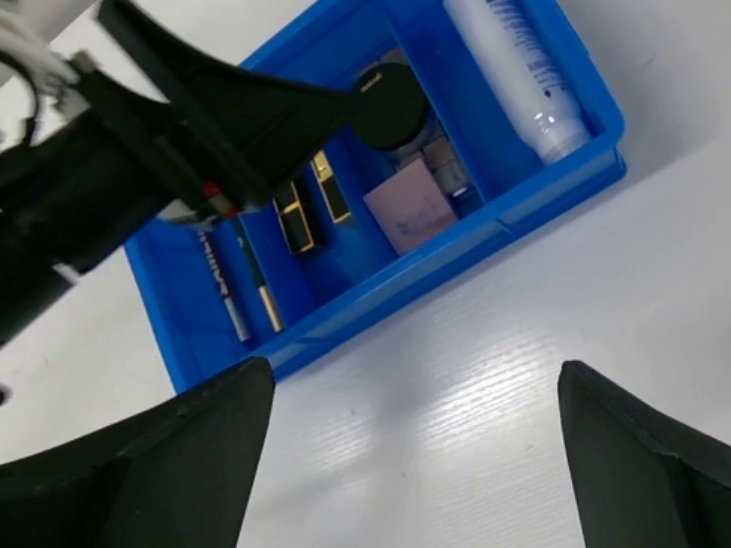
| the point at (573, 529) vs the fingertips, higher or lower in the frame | lower |
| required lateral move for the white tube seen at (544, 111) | right |
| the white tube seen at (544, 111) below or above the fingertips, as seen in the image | above |
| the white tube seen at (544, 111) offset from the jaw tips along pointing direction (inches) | 10 |
